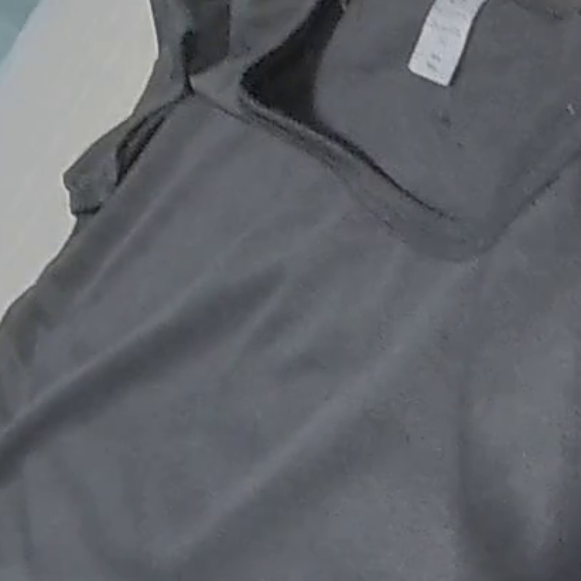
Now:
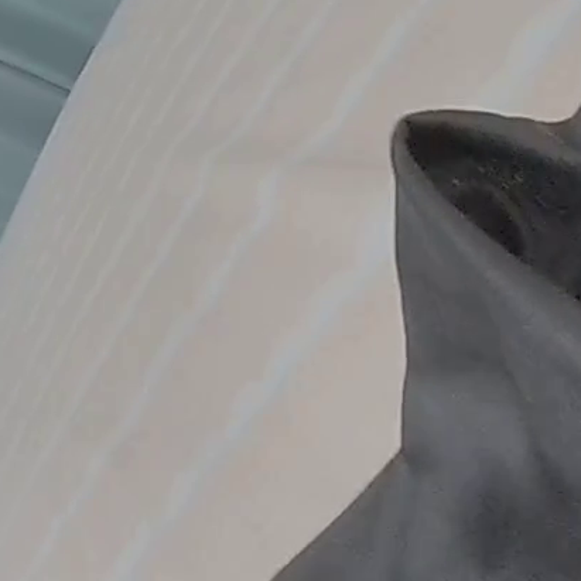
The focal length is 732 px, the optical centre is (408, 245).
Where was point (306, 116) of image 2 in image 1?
out of view
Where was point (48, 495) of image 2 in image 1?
out of view
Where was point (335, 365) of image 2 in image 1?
[139, 69]
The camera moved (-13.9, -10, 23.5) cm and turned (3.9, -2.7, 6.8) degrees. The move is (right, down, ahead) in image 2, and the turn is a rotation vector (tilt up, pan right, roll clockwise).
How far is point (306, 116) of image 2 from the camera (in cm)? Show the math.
Match in image 1: out of view, so can't triangulate
Estimated depth ≈ 30.9 cm
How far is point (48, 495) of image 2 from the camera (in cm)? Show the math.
Match in image 1: out of view, so can't triangulate
Estimated depth ≈ 42.8 cm
